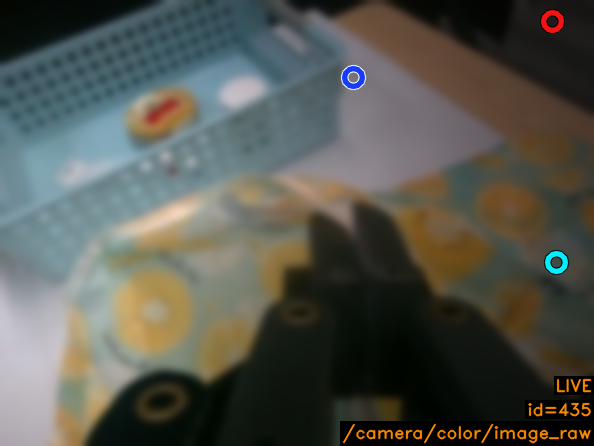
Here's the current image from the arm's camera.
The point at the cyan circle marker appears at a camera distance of 29 centimetres.
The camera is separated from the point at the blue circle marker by 45 centimetres.
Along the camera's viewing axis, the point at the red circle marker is 155 centimetres out.
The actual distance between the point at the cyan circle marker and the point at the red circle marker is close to 165 centimetres.
